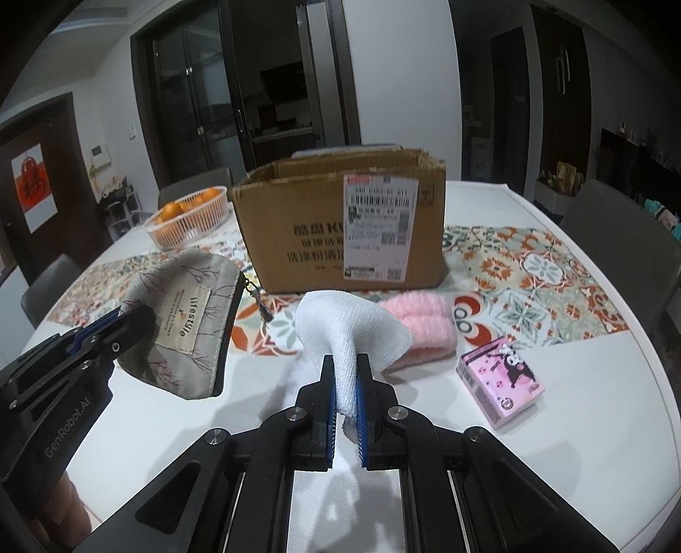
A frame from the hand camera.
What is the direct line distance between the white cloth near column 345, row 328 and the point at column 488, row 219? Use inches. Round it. 19in
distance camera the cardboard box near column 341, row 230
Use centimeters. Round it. 28cm
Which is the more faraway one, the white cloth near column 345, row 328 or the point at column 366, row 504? the point at column 366, row 504
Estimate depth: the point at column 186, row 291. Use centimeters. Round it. 15cm
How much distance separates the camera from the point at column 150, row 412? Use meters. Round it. 0.21m
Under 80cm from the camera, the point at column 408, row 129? no
